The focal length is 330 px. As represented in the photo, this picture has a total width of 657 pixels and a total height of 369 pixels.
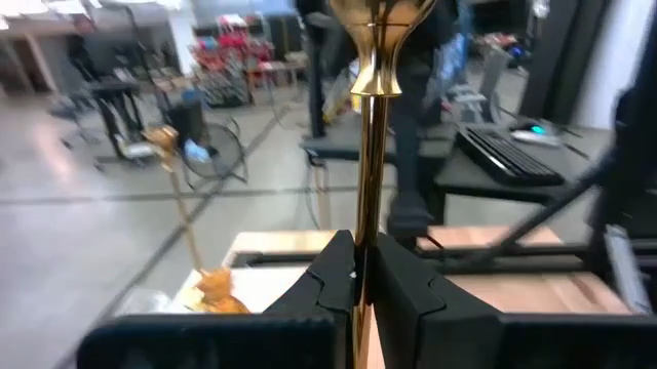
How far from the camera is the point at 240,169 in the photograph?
344.2cm

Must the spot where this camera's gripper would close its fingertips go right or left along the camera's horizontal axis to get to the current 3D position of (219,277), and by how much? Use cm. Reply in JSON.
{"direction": "left", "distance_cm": 13.6}

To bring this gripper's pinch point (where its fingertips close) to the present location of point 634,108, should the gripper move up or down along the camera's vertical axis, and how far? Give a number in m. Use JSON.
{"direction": "up", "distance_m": 0.135}

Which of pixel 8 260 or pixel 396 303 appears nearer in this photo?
pixel 396 303

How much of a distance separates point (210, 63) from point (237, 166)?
2449 mm

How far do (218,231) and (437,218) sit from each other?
6.475ft

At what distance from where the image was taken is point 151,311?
0.34 meters

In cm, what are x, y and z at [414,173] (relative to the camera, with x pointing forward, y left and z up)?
(60.9, -15.2, 2.5)

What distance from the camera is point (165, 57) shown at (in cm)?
477.3

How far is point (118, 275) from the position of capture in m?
2.13

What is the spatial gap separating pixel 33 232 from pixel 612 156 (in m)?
3.62

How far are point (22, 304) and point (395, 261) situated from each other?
2.69 m

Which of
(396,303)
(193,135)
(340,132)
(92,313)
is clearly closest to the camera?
(396,303)

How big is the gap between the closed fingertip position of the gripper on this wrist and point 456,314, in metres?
0.05

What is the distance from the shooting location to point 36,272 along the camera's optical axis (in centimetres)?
221.0

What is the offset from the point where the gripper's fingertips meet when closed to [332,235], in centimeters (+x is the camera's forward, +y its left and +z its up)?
(72.9, 0.8, -10.1)

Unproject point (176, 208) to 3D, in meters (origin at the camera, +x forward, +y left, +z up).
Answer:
(2.901, 1.361, -0.185)

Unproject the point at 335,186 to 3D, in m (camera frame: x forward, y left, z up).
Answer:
(3.108, -0.036, 0.014)

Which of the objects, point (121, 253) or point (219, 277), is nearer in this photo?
point (219, 277)

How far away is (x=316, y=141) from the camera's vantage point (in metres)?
1.07

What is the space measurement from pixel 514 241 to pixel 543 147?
0.54 meters

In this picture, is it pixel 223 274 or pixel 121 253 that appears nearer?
pixel 223 274

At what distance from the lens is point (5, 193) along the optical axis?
3403mm

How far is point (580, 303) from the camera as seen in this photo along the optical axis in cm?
57.9

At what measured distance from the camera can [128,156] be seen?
3868 mm

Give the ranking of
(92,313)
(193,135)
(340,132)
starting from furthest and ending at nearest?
(193,135) > (92,313) > (340,132)

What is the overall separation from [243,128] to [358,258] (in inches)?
204.09
